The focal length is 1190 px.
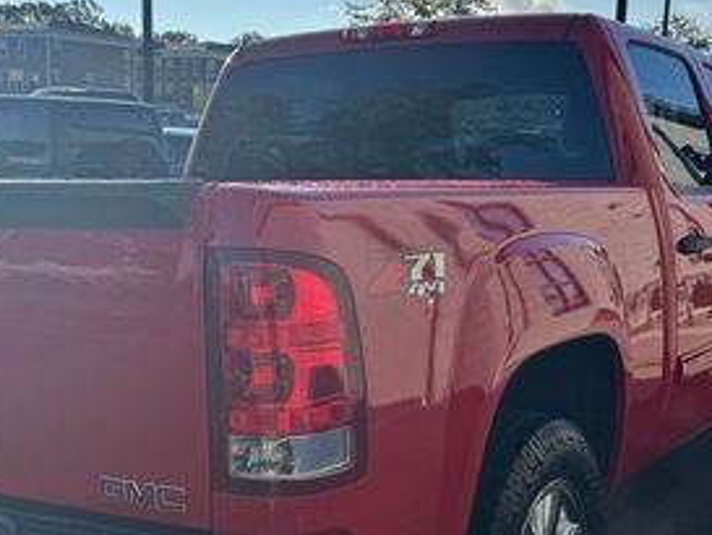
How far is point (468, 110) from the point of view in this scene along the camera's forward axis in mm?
4054

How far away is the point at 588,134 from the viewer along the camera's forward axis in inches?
154

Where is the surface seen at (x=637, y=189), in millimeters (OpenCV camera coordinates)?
(885, -245, 3735)

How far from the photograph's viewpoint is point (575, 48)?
3942 millimetres

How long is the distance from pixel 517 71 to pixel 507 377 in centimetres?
152

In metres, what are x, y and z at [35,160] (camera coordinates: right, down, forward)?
(-3.54, -1.18, 13.15)

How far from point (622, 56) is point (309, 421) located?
2.21 m

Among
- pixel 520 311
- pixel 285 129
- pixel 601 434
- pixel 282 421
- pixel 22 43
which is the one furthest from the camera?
pixel 22 43

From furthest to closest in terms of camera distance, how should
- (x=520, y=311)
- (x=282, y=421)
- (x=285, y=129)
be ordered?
(x=285, y=129), (x=520, y=311), (x=282, y=421)

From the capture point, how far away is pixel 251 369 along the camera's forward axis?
2245mm

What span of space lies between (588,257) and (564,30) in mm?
1067

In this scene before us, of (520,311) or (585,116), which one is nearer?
(520,311)

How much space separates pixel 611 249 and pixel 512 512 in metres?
0.92

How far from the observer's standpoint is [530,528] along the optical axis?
306 centimetres

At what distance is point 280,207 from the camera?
89.0 inches

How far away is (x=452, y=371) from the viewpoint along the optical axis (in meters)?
2.60

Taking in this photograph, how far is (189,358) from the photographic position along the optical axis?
7.52 feet

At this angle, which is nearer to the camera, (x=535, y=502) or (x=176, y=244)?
(x=176, y=244)

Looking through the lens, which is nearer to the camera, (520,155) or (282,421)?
(282,421)

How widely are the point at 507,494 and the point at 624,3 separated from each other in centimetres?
1340

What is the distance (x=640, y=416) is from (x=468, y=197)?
1287 mm

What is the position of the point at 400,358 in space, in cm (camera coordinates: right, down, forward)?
(9, 19, 245)

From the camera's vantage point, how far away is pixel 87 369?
7.92 feet
